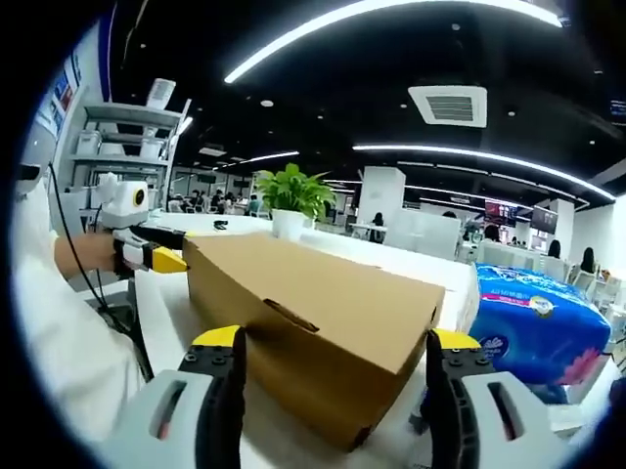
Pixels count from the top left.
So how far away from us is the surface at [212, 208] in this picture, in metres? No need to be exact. ~5.00 metres
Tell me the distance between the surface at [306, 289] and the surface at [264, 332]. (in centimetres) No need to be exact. ~4 centimetres
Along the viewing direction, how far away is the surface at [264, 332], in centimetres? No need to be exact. ~11 centimetres
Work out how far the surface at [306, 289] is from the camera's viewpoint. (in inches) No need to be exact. ~5 inches
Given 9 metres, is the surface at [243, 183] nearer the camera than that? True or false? True
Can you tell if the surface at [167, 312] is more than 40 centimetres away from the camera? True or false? False
